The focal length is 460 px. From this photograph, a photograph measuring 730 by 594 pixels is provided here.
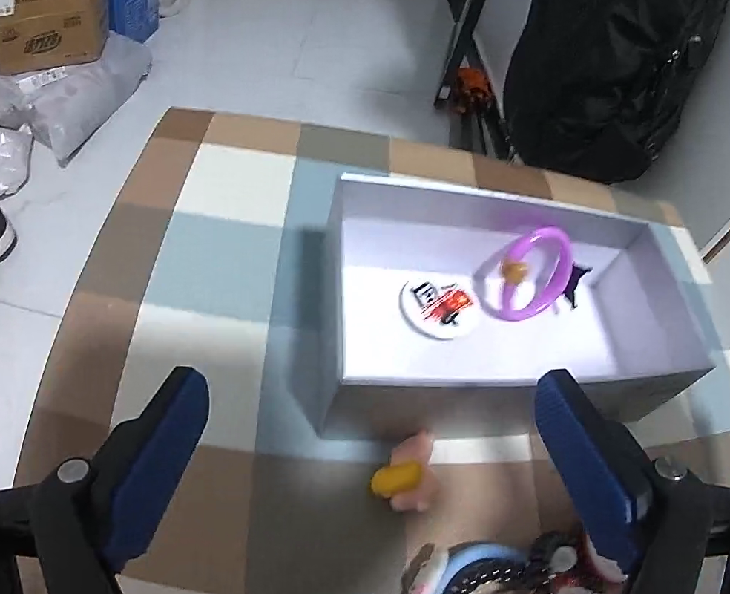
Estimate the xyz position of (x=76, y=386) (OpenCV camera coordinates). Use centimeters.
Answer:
(-12.7, 4.2, 17.2)

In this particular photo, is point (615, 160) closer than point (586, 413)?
No

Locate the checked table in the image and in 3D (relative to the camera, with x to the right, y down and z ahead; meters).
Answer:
(192, 344), at (-0.078, 0.022, 0.198)

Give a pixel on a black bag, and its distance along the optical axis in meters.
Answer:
(630, 32), 0.359 meters

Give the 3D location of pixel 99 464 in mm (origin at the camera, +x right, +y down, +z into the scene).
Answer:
(-48, 32, 70)

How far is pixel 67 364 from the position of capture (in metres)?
0.175

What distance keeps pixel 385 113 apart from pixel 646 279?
3.119 feet

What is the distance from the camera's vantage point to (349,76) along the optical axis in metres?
1.131

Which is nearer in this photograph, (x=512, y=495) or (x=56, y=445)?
(x=56, y=445)

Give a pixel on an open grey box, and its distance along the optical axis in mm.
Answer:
(518, 388), 152 mm

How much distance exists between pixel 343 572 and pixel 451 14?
1941 millimetres

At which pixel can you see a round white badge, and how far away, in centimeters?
(437, 310), 22.9 centimeters

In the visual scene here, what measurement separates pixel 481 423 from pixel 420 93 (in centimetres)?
114.2

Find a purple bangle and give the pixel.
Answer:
(548, 236)

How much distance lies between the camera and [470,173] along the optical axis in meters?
0.312

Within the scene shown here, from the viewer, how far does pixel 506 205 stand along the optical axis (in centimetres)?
20.9

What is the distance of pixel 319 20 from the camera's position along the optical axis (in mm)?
1312

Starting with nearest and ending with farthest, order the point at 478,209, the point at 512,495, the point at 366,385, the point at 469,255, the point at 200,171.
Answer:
the point at 366,385 → the point at 512,495 → the point at 478,209 → the point at 469,255 → the point at 200,171

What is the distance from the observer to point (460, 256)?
0.783ft

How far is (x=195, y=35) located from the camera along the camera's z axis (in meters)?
1.127

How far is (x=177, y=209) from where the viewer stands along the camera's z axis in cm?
23.9

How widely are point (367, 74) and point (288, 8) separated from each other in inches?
19.43
